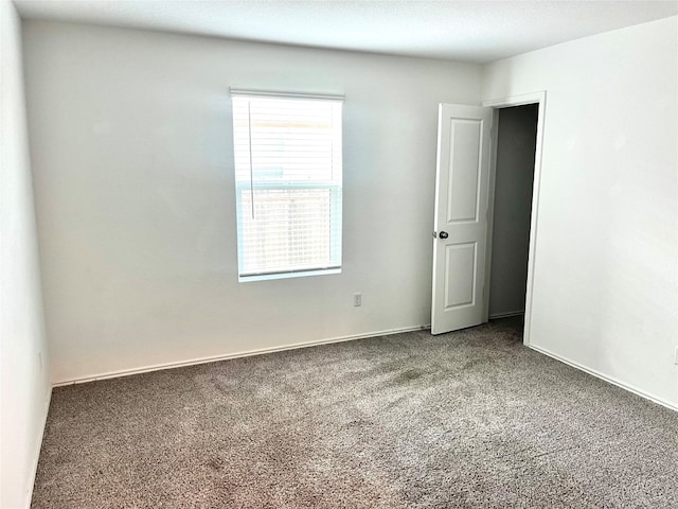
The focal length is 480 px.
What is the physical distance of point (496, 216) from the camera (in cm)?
471

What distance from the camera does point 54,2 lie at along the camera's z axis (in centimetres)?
265

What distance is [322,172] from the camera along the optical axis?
12.8ft

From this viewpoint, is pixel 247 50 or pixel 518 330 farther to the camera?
pixel 518 330

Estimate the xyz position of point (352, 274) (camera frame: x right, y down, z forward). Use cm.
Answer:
(11, 17, 412)

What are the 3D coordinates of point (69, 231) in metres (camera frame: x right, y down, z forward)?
(-1.79, -0.15, 3.21)

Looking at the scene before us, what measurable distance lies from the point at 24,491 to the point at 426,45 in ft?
11.8

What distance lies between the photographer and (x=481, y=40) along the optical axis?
3453mm

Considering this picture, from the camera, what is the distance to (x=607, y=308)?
3400mm

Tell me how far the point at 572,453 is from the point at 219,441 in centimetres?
187

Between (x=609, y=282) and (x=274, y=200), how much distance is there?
98.2 inches

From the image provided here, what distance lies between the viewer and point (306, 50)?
3.67 meters

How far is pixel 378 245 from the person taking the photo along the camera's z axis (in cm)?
418

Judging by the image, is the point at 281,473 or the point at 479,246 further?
the point at 479,246

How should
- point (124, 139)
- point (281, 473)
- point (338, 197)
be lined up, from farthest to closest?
point (338, 197) → point (124, 139) → point (281, 473)

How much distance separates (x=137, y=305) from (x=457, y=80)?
322 cm

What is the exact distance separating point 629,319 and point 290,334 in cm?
247

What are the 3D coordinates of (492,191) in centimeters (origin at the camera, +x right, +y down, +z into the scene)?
(141, -58, 446)

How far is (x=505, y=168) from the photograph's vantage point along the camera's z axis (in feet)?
15.2

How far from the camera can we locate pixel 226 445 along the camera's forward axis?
2.58 m

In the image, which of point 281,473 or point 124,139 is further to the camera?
point 124,139

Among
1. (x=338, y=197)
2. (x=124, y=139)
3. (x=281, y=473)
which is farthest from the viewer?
(x=338, y=197)

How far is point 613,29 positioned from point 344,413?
3.02 m
